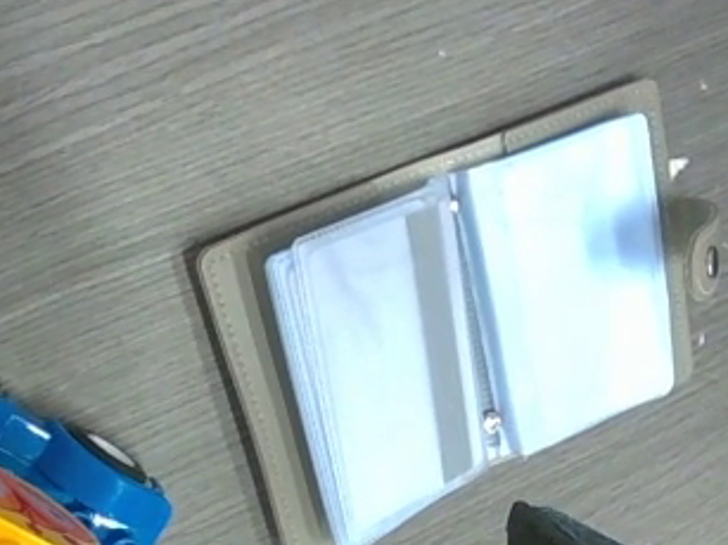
[INFO] measured depth of the point at x=269, y=411 (metres): 0.293
[INFO] measured depth of the point at x=556, y=10 (metres): 0.324
[INFO] measured depth of the point at x=162, y=541 (metres): 0.292
